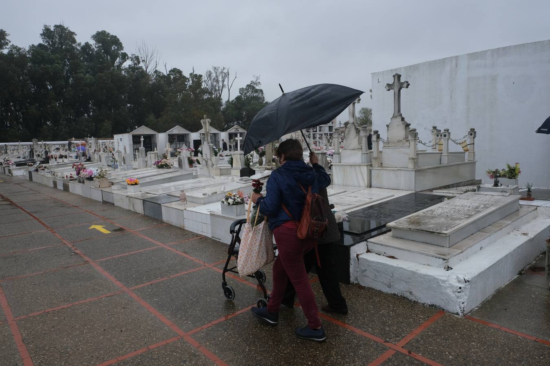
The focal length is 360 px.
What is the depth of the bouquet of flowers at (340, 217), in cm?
470.7
